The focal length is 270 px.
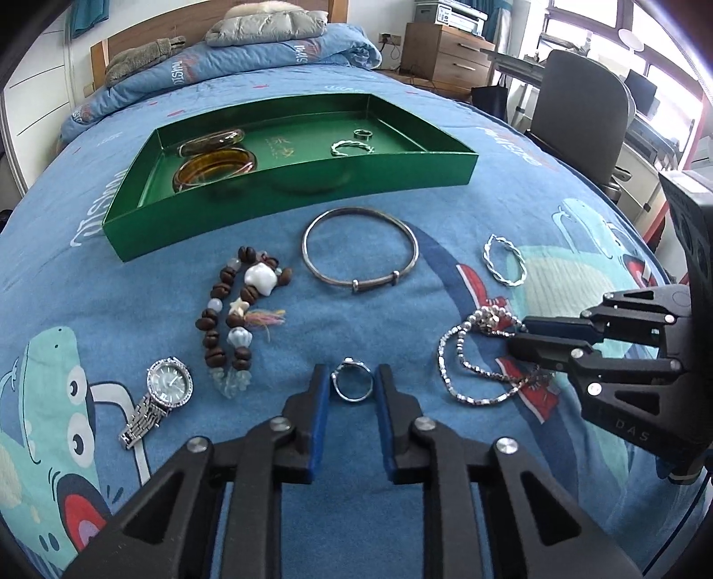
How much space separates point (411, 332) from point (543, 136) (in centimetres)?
117.0

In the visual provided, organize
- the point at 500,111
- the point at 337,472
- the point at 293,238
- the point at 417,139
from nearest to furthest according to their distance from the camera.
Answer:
1. the point at 337,472
2. the point at 293,238
3. the point at 417,139
4. the point at 500,111

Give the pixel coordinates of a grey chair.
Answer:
(578, 112)

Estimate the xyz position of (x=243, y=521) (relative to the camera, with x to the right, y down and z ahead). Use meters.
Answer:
(-0.023, 0.047, 0.040)

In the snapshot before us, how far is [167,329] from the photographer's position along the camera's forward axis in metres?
0.122

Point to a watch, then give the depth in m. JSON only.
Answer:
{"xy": [166, 388], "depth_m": 0.101}

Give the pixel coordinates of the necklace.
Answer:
(489,313)

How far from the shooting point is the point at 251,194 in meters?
0.155

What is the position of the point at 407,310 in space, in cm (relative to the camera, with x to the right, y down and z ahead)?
(2.8, 0.5, 14.0)

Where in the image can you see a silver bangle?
[356, 285]

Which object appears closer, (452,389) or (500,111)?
(452,389)

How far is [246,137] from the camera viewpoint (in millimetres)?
254

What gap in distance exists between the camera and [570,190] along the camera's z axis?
0.922 feet

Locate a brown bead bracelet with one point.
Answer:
[241, 307]

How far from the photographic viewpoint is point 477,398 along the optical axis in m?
0.117

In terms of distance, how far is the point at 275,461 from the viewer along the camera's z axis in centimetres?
6.5

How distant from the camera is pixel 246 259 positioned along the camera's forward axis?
5.66 inches

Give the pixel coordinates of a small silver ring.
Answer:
(350, 362)

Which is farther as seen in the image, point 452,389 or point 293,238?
point 293,238

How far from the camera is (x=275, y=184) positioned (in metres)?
0.157

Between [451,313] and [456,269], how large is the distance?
34 mm

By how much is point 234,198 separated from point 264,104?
222 millimetres

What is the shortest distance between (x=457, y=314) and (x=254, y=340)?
0.349 feet
